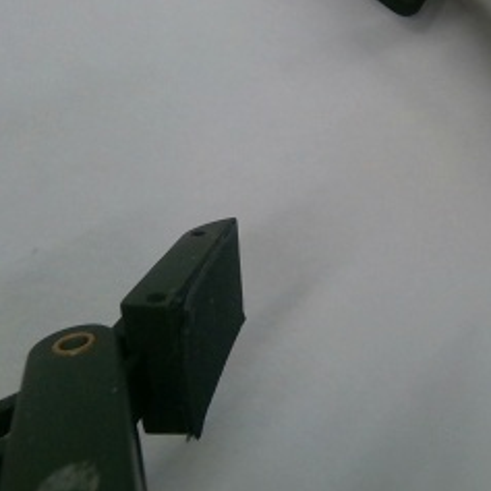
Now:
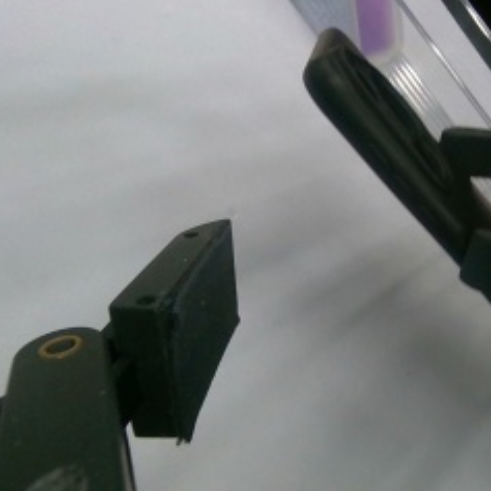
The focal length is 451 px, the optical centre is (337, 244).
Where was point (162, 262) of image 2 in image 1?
on the gripper
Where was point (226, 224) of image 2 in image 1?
on the gripper
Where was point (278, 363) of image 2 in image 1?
[368, 101]
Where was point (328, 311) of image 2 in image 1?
[405, 61]
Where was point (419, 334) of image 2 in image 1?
out of view
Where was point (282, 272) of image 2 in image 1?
[351, 26]
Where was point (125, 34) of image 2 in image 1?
out of view
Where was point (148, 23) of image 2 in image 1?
out of view
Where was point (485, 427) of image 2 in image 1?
out of view
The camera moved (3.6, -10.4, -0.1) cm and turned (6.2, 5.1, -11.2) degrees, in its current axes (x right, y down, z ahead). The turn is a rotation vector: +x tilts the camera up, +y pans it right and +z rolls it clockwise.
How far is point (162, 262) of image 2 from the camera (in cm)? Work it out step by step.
Match in image 1: it moves with the camera, so can't triangulate
Estimated depth ≈ 8.2 cm
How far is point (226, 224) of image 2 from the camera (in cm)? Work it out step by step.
Match in image 1: it moves with the camera, so can't triangulate
Estimated depth ≈ 9.8 cm
